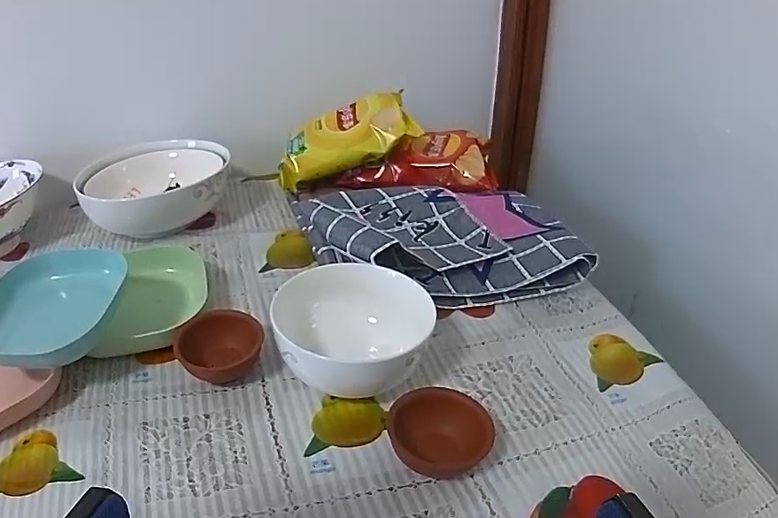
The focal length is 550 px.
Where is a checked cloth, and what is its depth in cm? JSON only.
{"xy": [441, 237], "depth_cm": 54.9}
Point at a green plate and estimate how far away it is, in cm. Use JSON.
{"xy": [166, 294], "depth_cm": 50.3}
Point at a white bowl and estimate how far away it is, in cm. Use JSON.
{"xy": [354, 331], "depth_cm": 44.2}
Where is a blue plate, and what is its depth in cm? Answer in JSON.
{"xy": [47, 308], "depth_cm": 42.7}
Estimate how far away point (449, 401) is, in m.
0.374
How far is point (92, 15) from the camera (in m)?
0.551
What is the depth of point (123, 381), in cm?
41.3
